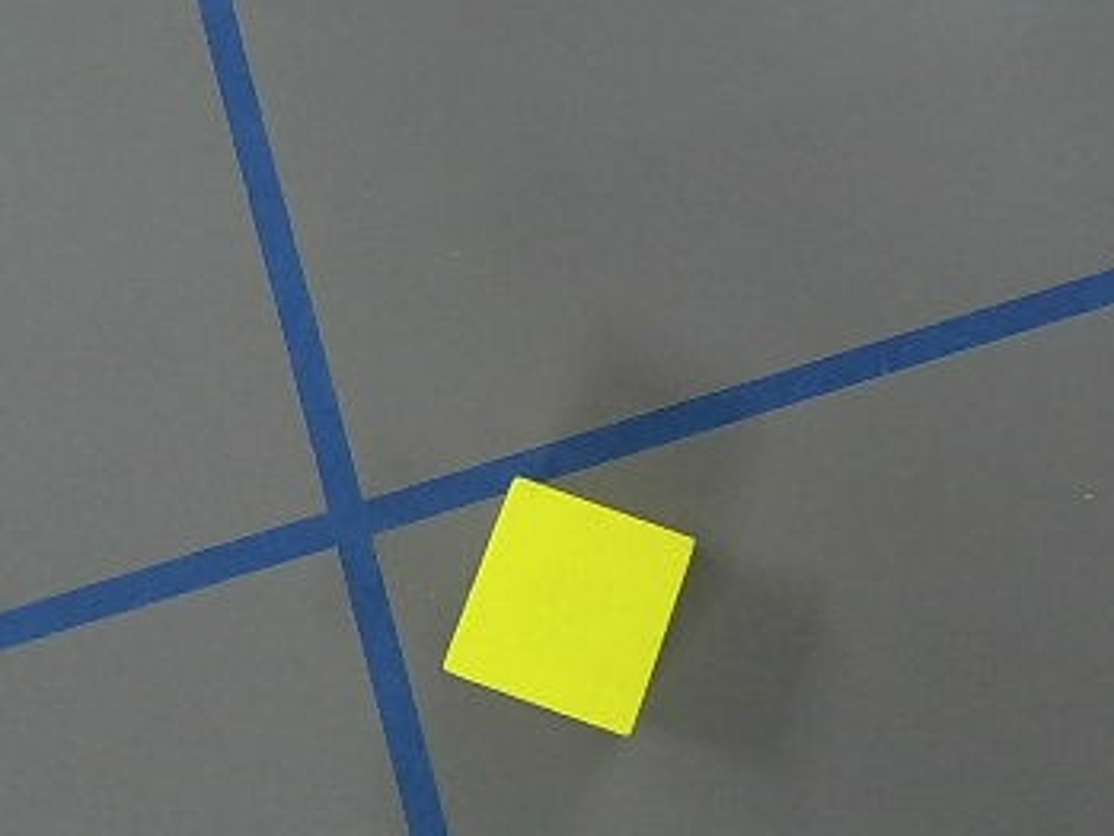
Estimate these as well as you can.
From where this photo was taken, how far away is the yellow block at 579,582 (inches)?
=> 14.9 in, roughly.
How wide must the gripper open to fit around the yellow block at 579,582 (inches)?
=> 1.9 in or so.
